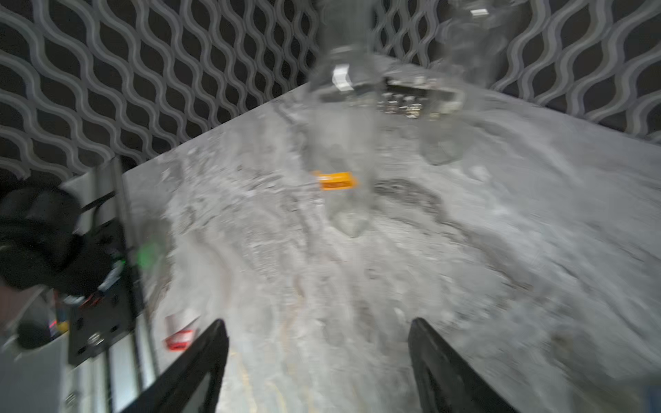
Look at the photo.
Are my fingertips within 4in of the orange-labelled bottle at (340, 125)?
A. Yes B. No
B. No
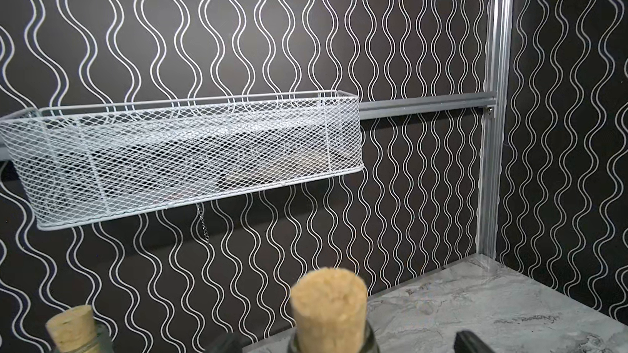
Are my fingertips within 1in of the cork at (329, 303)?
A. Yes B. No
B. No
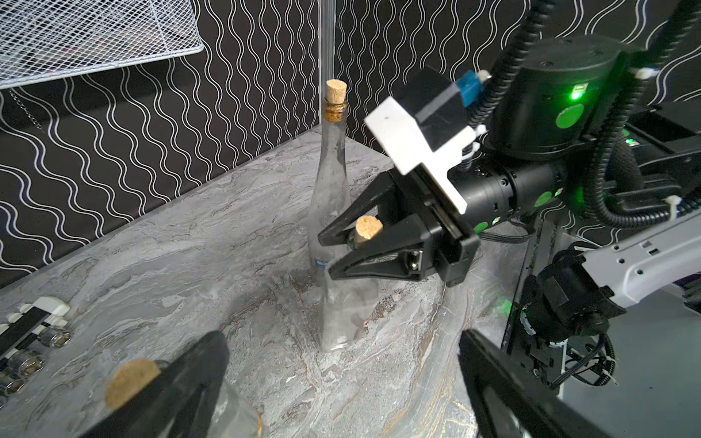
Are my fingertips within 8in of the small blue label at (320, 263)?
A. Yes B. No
B. No
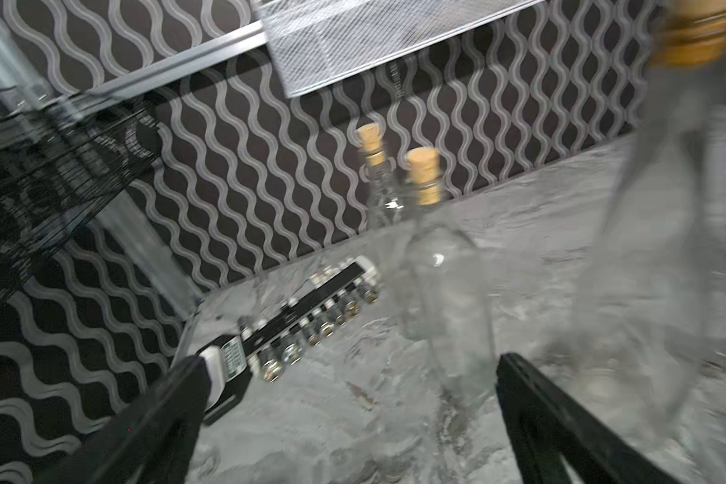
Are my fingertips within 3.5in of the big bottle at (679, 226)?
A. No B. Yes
A. No
